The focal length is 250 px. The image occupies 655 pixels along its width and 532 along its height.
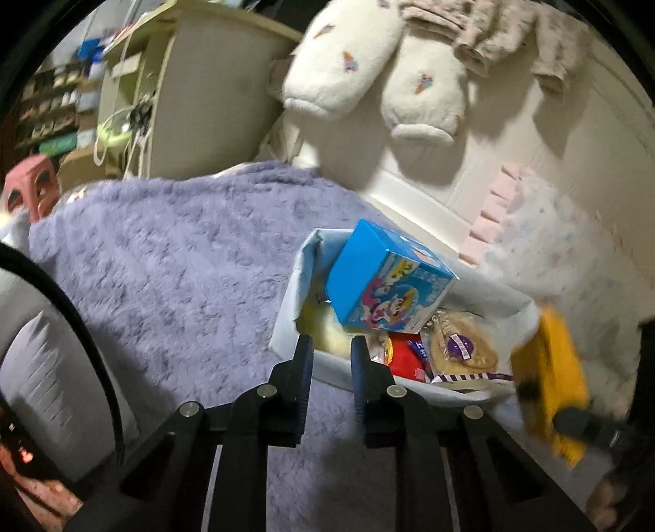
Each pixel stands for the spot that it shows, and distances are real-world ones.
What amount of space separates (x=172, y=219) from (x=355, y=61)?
422 millimetres

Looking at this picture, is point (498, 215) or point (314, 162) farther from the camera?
point (314, 162)

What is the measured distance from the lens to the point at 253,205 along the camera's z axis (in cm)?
40.8

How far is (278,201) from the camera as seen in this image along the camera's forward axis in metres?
0.44

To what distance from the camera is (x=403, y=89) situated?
37.4 cm

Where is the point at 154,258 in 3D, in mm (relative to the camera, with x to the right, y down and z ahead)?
(-226, -23, 259)

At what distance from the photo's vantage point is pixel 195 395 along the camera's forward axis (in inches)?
7.10

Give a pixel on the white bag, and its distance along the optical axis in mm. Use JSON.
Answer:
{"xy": [287, 319], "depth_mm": 191}

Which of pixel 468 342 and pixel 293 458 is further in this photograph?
pixel 468 342

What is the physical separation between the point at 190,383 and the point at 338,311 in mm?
157

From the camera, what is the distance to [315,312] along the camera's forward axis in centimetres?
27.3

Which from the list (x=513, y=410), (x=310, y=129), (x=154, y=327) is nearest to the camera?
(x=154, y=327)

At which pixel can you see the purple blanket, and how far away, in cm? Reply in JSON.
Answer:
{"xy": [184, 266], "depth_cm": 27.5}

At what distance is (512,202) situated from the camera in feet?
1.26

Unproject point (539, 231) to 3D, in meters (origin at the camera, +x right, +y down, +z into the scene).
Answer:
(0.372, -0.082, 0.336)

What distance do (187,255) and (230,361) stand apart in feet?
0.51

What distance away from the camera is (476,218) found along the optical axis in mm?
487

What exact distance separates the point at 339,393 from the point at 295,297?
116 millimetres

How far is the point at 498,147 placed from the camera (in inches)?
15.59
